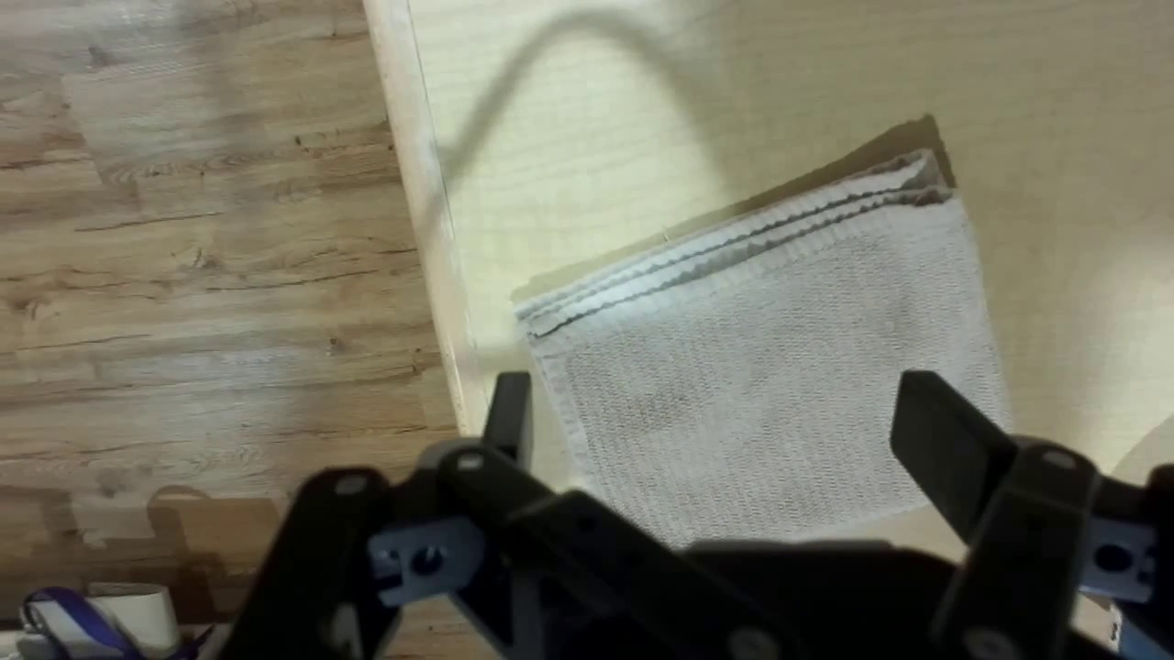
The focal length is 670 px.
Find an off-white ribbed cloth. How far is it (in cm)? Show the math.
Location: (727, 349)
Opposite edges: (570, 456), (984, 303)
Apparent size = sqrt((984 - 570)**2 + (456 - 303)**2) = 441 px
True size ~ 21.3 cm
Distance = focal length * true size / apparent size = 670 * 21.3 / 441 = 32.4 cm
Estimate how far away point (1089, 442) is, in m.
0.356
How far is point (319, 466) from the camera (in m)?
1.350
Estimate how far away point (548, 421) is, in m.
0.367
